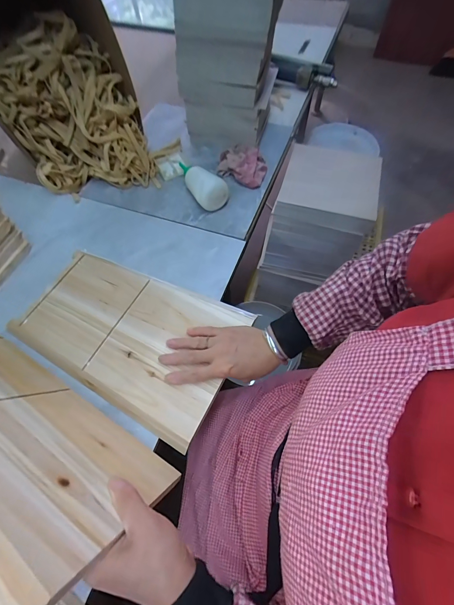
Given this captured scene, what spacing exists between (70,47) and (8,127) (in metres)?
0.202

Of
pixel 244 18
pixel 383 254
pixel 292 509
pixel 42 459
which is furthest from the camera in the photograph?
pixel 244 18

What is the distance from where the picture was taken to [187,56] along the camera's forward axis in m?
0.596

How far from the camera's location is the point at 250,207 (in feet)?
2.112

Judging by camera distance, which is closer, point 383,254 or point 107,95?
point 383,254

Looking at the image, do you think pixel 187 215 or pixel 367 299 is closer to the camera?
pixel 367 299

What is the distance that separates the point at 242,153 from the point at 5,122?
48.9cm

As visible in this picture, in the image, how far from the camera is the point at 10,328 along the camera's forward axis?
50.6cm

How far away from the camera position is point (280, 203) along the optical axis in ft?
1.918

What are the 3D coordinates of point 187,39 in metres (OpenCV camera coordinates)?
(-0.074, -0.500, 0.567)

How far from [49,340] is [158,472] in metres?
0.283

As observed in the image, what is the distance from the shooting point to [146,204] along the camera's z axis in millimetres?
649

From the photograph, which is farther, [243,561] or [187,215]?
[187,215]

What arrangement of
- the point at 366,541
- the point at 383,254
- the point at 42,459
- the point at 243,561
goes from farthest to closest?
the point at 243,561 → the point at 383,254 → the point at 42,459 → the point at 366,541

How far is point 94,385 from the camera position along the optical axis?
0.454m

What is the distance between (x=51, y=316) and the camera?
1.655ft

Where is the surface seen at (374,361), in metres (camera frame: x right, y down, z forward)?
(0.117, 0.047, 0.231)

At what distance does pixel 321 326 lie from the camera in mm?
393

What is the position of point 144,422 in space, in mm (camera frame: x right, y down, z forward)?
(-119, 173, 425)

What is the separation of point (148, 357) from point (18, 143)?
0.548 m

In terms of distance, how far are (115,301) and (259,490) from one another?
38.2 cm

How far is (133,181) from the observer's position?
0.683 metres

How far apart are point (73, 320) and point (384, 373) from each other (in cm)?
46.9
